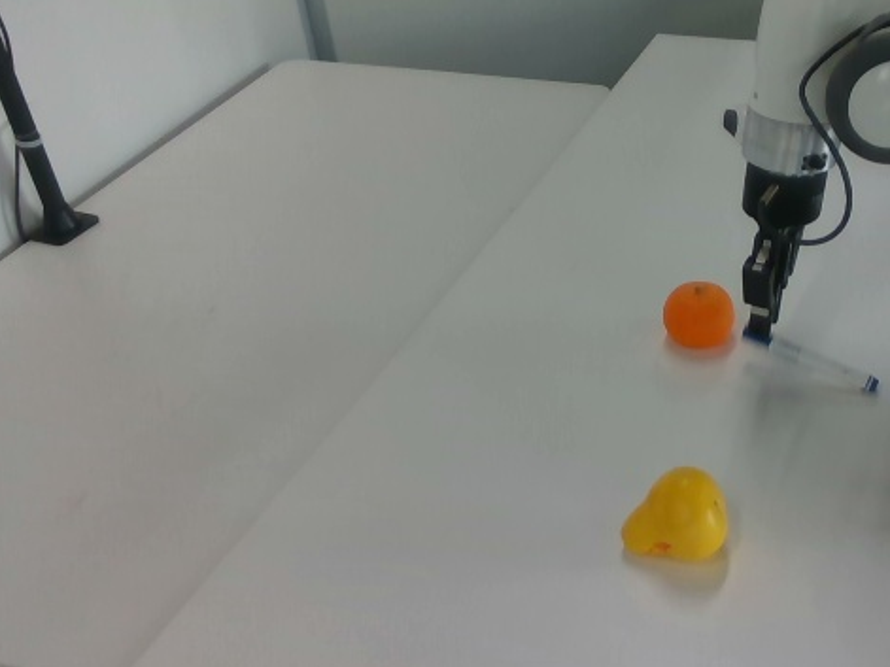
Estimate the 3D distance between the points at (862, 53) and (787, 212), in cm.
19.5
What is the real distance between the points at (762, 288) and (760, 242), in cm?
4.2
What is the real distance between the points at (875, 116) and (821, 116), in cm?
11.7
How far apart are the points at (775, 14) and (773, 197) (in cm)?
16.3
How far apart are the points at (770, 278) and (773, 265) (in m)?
0.03
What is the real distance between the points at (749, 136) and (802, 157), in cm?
5.3
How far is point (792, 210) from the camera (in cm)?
104.1
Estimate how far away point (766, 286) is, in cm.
105.8
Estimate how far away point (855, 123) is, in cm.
89.1
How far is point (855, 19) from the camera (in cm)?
95.6
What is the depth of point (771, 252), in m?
1.06
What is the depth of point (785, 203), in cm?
103.8
